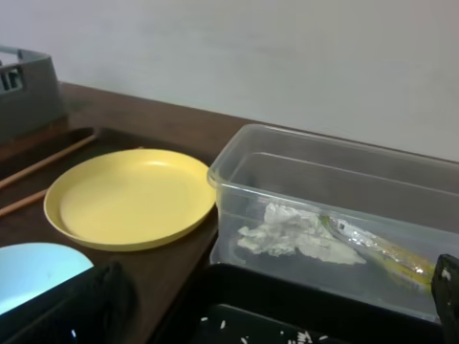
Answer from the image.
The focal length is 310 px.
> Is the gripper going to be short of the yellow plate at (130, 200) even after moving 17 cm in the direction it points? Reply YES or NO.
YES
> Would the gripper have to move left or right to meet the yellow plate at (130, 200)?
Easy: left.
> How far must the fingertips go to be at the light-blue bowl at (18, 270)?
I'd put it at 9.6 in.
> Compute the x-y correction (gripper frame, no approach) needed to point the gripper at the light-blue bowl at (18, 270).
Move 7.7 in left and 3.8 in down.
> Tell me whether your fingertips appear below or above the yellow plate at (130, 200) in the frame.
The fingertips appear below the yellow plate at (130, 200) in the frame.
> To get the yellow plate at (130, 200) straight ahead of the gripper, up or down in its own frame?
The gripper should go down.
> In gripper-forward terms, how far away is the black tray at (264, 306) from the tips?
4.6 in forward.
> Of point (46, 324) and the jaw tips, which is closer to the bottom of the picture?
Point (46, 324) is nearer the bottom of the picture than the jaw tips.
